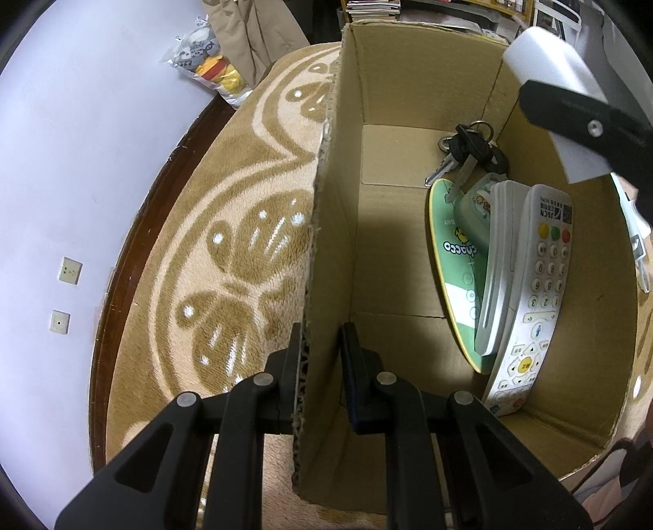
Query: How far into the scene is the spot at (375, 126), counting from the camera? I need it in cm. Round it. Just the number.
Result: 20
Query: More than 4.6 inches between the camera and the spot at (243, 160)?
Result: Yes.
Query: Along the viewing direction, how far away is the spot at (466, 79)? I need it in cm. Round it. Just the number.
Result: 13
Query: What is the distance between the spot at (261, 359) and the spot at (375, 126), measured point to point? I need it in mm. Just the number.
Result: 220
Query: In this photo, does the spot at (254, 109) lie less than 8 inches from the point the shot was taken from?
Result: No.
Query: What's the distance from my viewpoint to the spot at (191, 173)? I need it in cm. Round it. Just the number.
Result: 94
